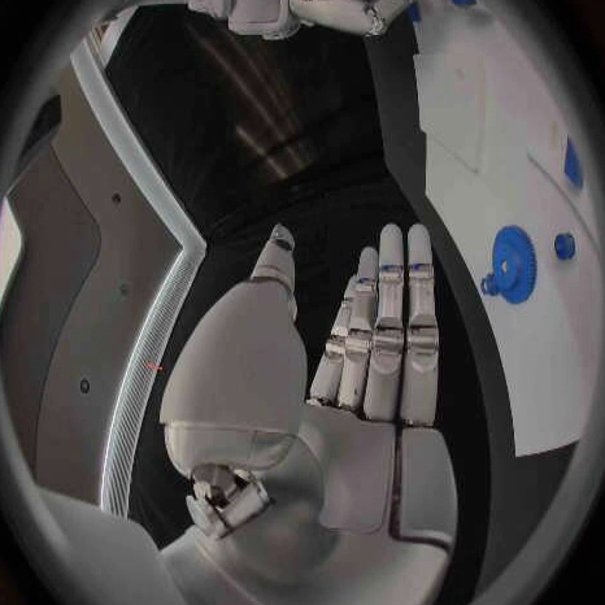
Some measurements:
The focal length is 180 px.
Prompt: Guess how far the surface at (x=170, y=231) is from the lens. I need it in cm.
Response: 126.8 centimetres

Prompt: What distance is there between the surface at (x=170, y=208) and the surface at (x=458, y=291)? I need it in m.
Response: 1.899 metres

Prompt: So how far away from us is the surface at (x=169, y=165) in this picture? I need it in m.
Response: 1.038 metres

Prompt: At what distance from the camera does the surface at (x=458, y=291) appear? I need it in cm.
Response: 23.7 centimetres

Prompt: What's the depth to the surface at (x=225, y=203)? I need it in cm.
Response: 135.5 centimetres

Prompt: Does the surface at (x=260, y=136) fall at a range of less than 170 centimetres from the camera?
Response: yep

